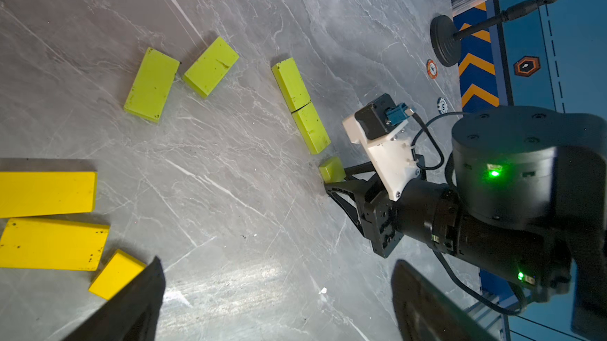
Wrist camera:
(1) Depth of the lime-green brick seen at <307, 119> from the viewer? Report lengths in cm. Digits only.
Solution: 30.6
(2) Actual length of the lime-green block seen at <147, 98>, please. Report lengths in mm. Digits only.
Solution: 60
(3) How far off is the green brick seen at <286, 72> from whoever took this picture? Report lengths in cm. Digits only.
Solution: 29.7
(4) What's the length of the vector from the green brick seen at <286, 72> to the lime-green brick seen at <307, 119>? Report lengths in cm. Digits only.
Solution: 6.2
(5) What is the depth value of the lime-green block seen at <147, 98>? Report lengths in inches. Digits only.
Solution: 8.4
